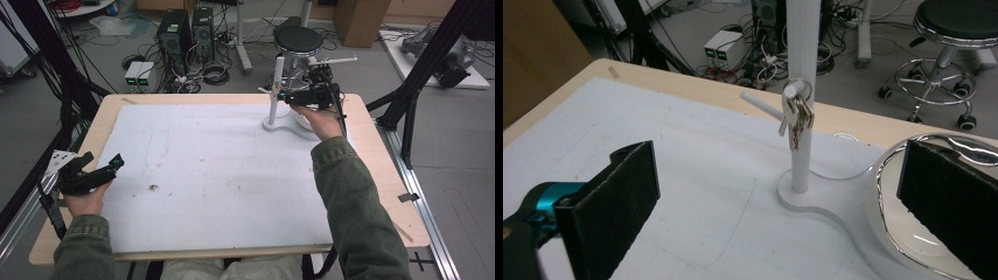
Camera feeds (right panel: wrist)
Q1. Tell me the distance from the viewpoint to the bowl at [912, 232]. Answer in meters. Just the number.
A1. 0.273

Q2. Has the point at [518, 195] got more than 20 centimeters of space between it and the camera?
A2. yes

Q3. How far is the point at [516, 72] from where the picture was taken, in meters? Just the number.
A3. 1.532

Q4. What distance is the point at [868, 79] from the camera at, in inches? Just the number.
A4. 53.3

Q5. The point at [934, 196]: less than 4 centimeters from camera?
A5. no

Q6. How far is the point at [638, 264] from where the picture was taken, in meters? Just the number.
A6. 0.306

